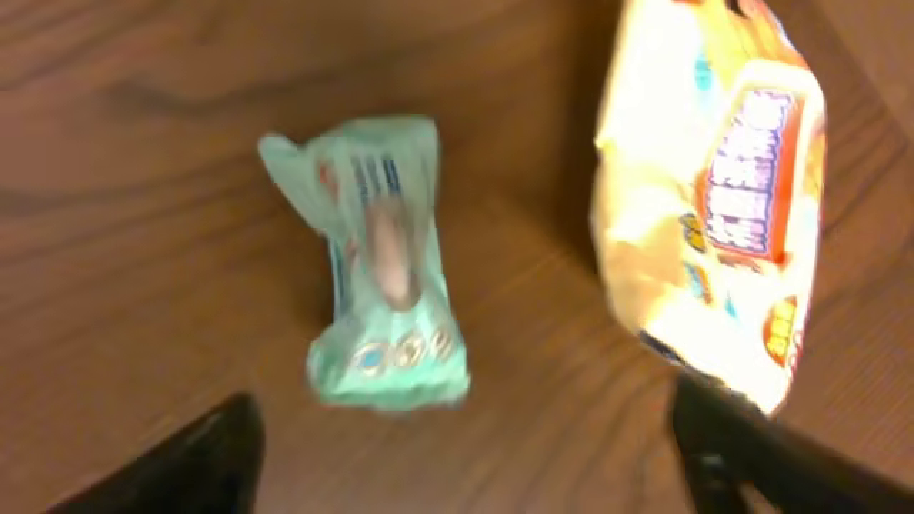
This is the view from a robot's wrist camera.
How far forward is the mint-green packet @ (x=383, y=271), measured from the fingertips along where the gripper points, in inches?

2.8 in

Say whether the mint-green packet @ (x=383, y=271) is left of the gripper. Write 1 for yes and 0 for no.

1

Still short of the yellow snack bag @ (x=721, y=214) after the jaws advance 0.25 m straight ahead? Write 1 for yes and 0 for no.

0

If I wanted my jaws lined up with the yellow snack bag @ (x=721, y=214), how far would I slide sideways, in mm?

right 120 mm

